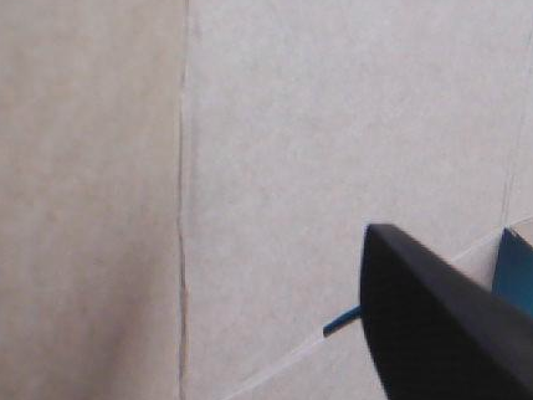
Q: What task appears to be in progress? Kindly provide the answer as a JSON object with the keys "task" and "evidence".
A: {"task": "unclear", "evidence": "A dark pointed shape, probably part of the gripper, is in front of a pale flat surface near some blue areas, but no definite action can be discerned."}
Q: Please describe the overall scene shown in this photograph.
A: The view is dominated by a pale, greyish-beige flat surface crossed by a thin, dark, nearly vertical line, with a browner area to its left. A dark, blurred, pointed shape extends in from the lower right, probably part of the gripper. Small blue areas are visible beside it, along with a light diagonal line.
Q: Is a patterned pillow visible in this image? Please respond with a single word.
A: No
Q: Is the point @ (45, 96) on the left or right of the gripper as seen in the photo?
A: left
